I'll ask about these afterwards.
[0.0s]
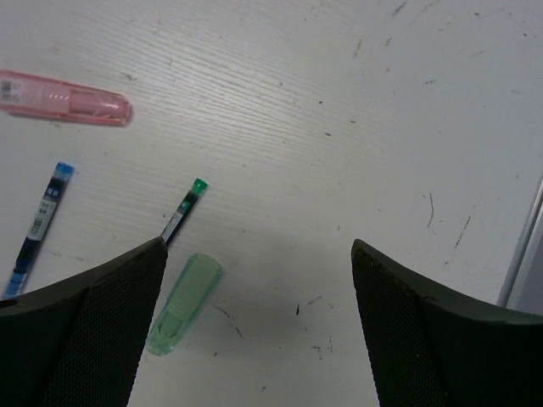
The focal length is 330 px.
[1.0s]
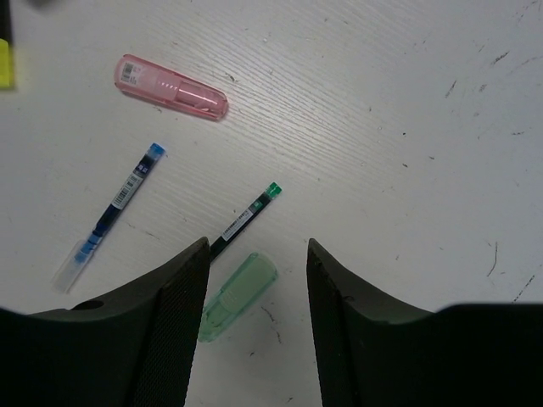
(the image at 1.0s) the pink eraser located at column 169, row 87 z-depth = 245 millimeters
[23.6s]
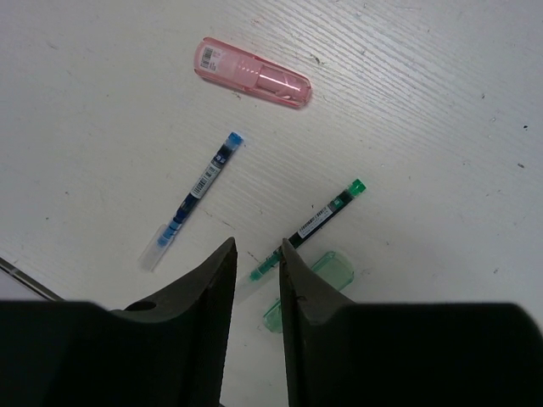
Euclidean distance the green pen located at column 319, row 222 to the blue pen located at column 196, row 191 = 96 millimeters
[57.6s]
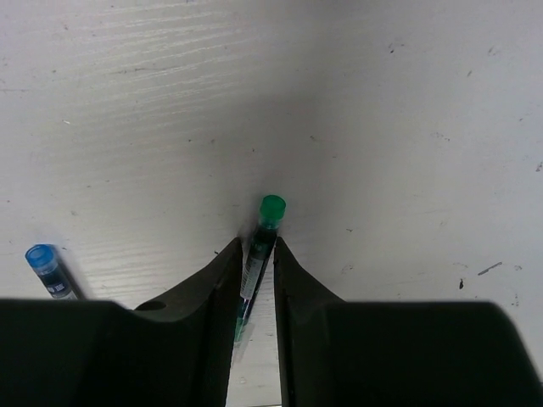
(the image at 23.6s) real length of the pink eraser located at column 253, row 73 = 86 millimeters
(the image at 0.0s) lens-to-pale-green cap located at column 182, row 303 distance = 248 millimeters
